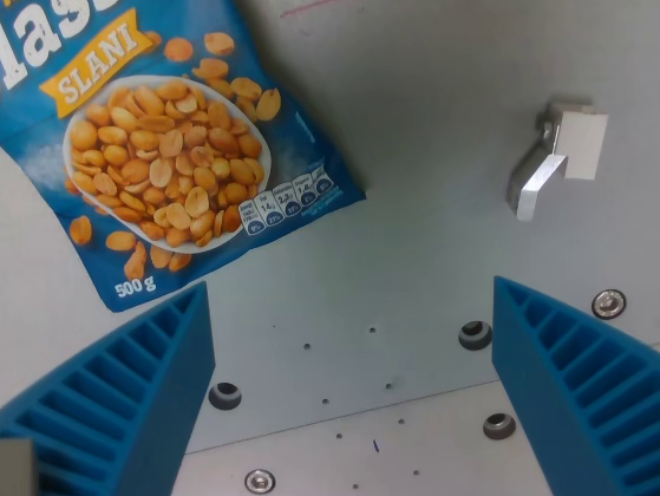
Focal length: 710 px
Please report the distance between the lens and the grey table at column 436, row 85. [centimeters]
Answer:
around 39.9 centimeters
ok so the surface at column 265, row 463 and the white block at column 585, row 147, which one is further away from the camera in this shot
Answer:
the surface at column 265, row 463
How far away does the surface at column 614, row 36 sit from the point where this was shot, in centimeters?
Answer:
around 38.7 centimeters
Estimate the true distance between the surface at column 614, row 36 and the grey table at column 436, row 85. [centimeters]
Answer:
around 9.8 centimeters
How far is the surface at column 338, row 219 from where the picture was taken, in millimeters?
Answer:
around 434 millimeters
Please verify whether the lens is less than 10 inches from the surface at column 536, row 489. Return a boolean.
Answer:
false
